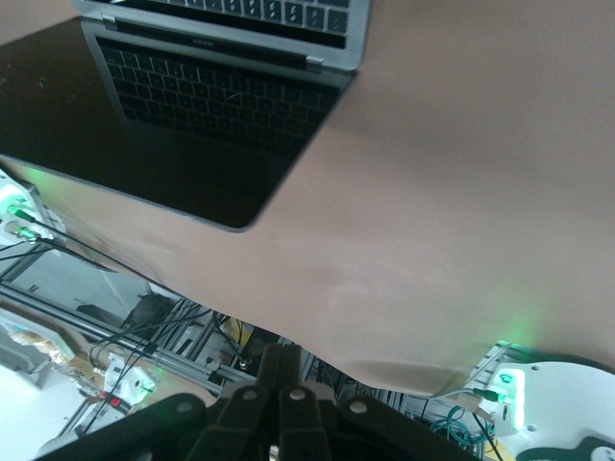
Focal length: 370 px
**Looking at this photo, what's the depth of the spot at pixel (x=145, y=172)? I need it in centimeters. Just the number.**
22.2

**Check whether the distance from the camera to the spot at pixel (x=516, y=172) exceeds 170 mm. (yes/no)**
yes

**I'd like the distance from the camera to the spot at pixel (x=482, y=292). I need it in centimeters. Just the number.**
45.7

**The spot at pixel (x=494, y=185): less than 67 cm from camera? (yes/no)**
yes

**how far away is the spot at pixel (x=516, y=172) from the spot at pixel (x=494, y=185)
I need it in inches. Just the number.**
0.9

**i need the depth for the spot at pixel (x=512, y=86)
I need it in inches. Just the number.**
11.3

